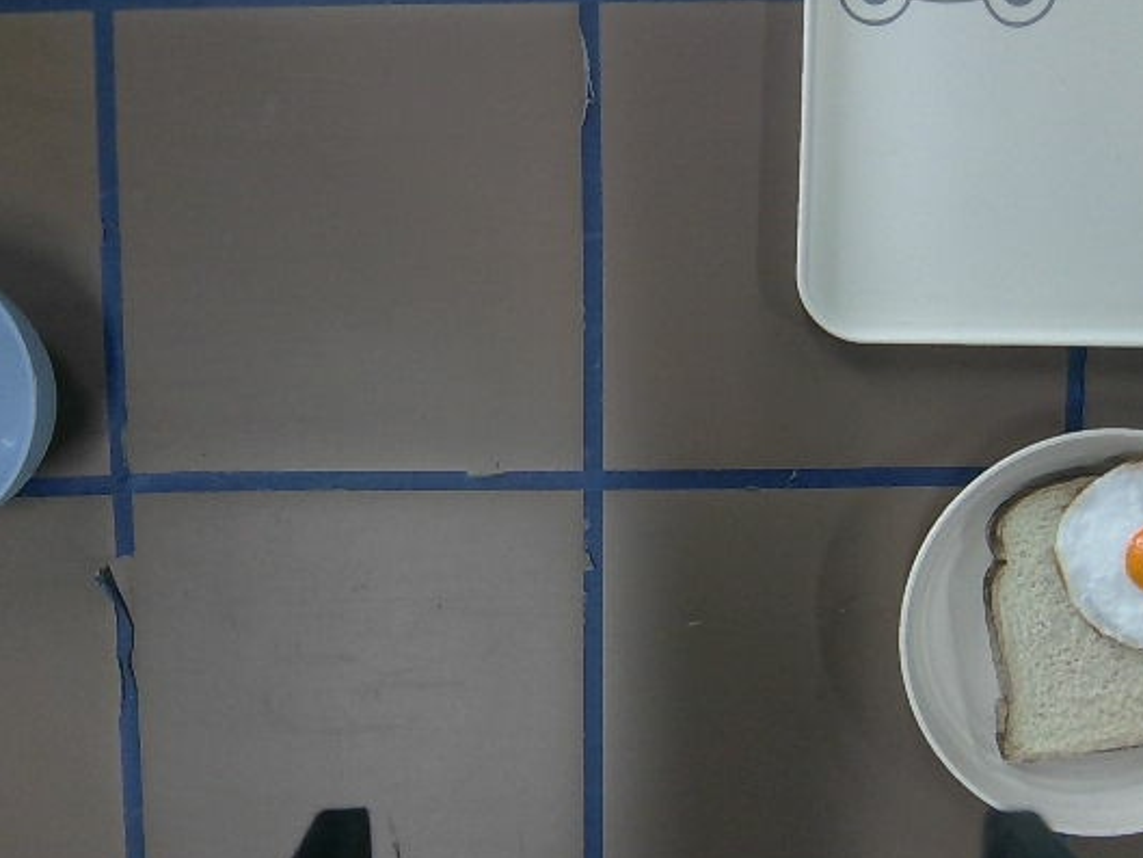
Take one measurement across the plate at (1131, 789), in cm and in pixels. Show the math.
Actual span: about 19.7 cm
Edge pixels: (1087, 431), (1087, 835)
Span in pixels = 835 - 431 = 404 px
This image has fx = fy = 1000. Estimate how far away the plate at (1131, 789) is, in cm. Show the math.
Distance from the camera = focal length * actual span / span in pixels = 1000 * 19.7 / 404 = 48.8 cm
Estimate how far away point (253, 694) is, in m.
0.514
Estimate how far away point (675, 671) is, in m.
0.510
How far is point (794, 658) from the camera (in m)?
0.509
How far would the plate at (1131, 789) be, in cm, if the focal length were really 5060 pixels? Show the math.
Distance from the camera = focal length * actual span / span in pixels = 5060 * 19.7 / 404 = 246.7 cm
